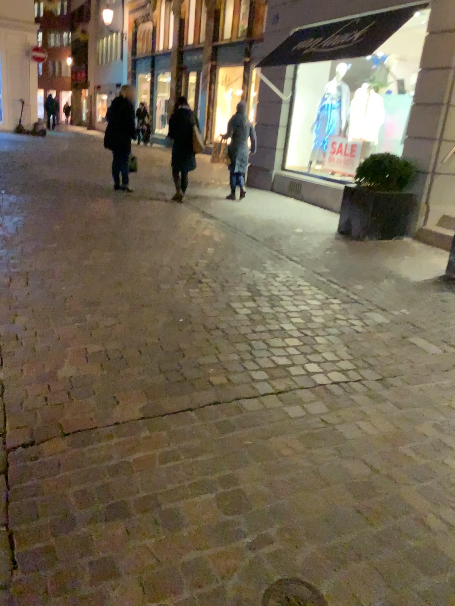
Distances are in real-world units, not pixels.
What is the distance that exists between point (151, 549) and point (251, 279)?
9.36 feet

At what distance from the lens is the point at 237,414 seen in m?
2.28

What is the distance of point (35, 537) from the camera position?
5.15 ft

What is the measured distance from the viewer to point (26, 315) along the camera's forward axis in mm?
3152

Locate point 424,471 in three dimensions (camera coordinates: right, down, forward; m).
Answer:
(0.79, 0.70, 2.02)

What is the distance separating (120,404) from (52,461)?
0.44 metres

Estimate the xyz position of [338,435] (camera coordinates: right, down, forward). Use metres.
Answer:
(0.49, 0.61, 2.19)

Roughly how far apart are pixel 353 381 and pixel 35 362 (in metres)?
1.67

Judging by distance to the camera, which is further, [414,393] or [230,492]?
[414,393]

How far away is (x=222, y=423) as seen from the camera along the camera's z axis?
7.23 feet

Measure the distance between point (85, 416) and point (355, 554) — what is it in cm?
121

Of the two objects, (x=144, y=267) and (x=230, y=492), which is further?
(x=144, y=267)

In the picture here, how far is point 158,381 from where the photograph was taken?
2492 millimetres

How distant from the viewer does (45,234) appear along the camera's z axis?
4.90 metres

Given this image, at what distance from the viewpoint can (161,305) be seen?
3.43 metres

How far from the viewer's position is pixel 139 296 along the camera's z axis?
11.7 feet

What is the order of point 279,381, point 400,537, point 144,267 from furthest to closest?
point 144,267 → point 279,381 → point 400,537

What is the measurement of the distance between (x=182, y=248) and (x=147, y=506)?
3359 millimetres

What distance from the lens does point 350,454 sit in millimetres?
2070

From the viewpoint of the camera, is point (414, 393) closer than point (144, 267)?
Yes

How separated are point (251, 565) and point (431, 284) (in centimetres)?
383

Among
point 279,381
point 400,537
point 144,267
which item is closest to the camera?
point 400,537

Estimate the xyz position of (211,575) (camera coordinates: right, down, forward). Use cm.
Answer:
(-5, 82, 148)
